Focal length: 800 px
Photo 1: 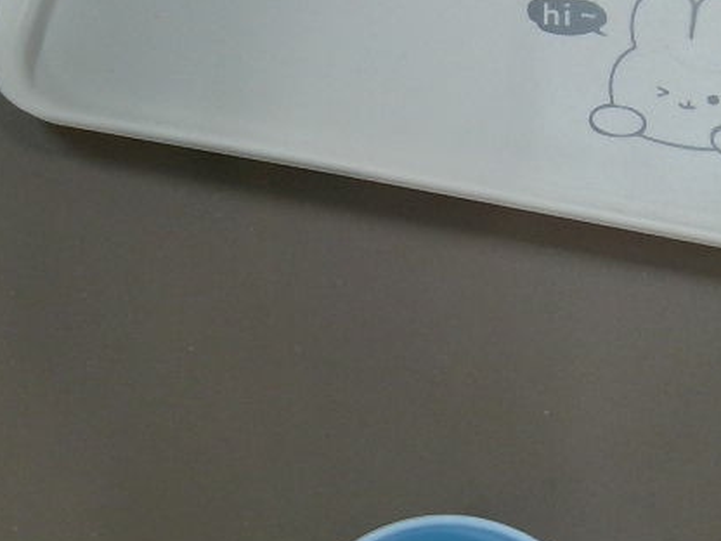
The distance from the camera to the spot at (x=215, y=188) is 28.4 cm.
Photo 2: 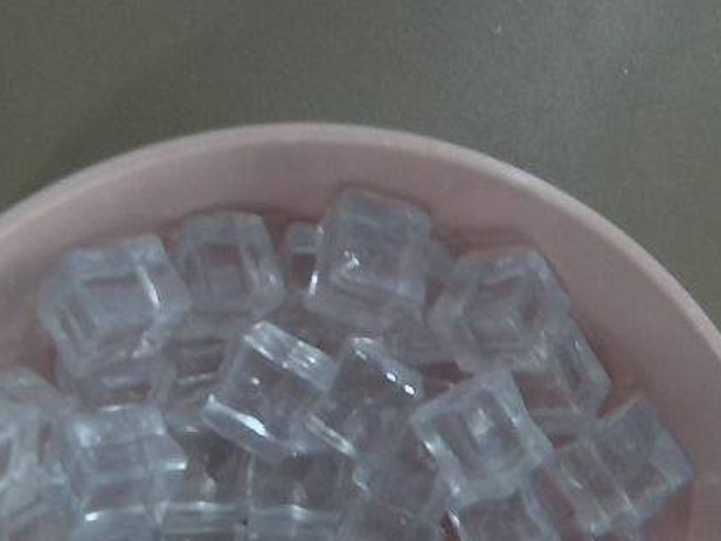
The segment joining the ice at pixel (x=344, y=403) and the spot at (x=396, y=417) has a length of 1.3 cm.
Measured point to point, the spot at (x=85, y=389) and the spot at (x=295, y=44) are 13.6 cm apart.
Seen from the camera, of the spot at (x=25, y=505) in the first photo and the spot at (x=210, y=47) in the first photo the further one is the spot at (x=210, y=47) in the first photo.
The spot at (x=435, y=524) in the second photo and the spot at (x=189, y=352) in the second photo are 7.2 cm apart.
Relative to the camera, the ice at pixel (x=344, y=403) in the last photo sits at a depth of 18.6 cm.
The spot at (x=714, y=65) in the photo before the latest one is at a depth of 28.2 cm.
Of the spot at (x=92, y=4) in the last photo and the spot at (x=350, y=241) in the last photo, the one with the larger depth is the spot at (x=92, y=4) in the last photo.
